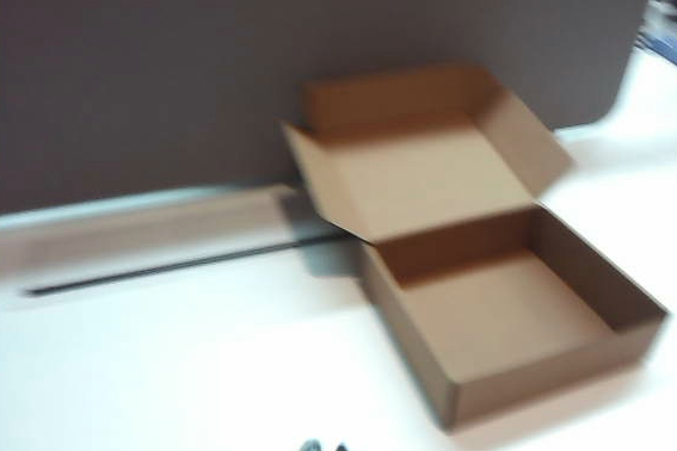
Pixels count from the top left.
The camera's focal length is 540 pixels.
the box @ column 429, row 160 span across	259 mm
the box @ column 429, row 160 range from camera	637 mm
